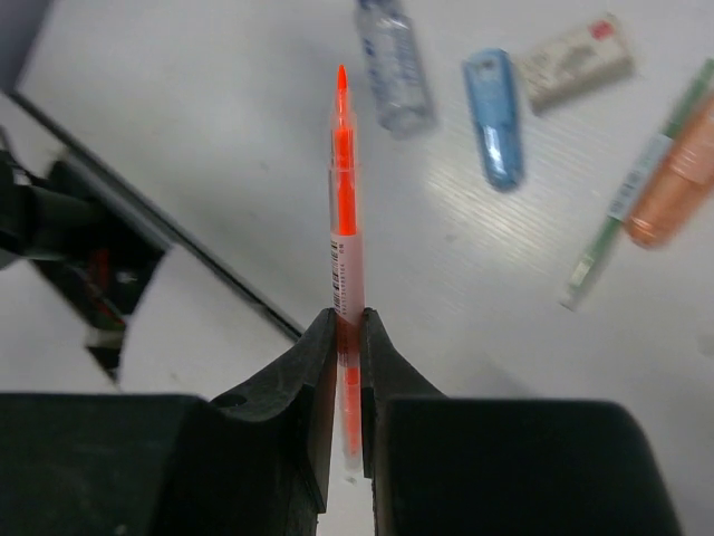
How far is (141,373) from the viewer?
372mm

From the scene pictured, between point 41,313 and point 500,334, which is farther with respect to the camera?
point 41,313

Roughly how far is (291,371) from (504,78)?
233mm

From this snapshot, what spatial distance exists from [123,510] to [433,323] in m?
0.252

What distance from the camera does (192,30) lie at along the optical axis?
0.396m

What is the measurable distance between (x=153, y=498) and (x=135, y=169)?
17.54 inches

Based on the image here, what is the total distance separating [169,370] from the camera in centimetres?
35.8

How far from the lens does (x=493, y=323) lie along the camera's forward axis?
258 millimetres

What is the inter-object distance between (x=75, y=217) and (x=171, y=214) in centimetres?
8.5

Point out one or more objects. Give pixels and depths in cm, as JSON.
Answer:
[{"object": "thin green stick", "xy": [625, 195], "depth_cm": 23.3}, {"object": "thin orange pen", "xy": [344, 168], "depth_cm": 12.3}]

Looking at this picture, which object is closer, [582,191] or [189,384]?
[582,191]

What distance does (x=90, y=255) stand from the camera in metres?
0.405

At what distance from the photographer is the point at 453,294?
270 mm

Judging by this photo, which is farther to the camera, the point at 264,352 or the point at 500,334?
the point at 264,352

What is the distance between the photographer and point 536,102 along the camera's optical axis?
0.818 feet

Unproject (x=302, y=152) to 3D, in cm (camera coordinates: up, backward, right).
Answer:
(8.4, -32.9, -4.8)

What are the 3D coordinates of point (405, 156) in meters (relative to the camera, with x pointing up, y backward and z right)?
(0.072, -0.292, 0.026)

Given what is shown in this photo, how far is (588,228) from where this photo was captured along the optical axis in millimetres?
241
